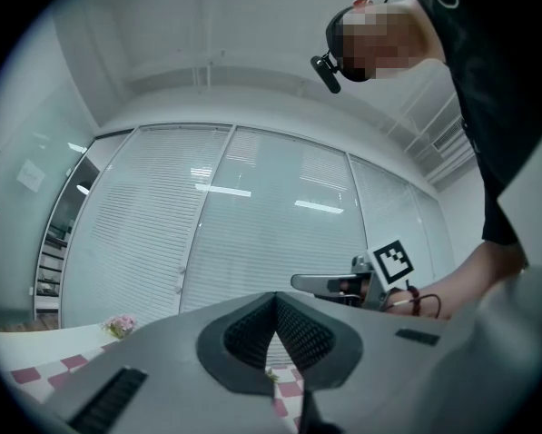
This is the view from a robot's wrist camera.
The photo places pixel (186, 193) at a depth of 30 inches.
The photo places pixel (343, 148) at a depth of 46 inches.
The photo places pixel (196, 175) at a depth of 33 inches.
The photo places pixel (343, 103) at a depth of 62 inches.
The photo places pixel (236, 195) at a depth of 32 inches.
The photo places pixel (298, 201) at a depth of 34 inches.
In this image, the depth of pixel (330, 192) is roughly 37 inches.
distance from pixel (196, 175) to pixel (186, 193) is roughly 6 inches
